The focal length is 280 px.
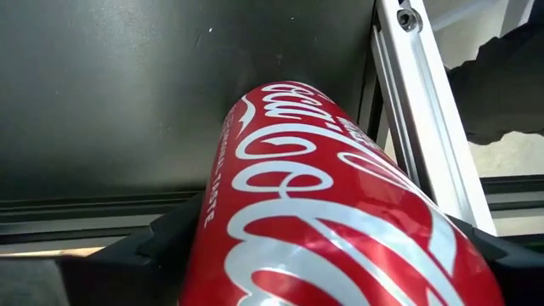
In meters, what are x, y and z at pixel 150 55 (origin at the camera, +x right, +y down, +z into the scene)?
(-0.054, -0.043, 0.118)

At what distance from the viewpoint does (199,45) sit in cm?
11.8

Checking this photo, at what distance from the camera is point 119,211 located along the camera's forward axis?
151mm

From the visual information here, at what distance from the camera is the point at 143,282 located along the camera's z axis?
5.5 cm

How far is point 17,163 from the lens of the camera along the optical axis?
138 mm

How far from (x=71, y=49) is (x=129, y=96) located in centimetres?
2.8

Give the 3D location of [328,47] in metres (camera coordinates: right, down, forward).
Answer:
(0.024, -0.049, 0.124)

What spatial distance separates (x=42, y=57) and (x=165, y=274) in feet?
0.370

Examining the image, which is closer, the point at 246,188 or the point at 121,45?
the point at 246,188

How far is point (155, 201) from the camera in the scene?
0.156m

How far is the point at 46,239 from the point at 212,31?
145mm

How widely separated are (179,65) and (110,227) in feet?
0.319

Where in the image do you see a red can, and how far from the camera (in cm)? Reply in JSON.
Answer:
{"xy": [341, 229], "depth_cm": 4.8}

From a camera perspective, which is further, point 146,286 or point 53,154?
point 53,154

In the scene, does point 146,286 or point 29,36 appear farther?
point 29,36

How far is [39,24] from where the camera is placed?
10.9 centimetres

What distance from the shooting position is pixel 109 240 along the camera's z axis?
5.98 inches

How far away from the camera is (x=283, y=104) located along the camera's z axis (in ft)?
0.309
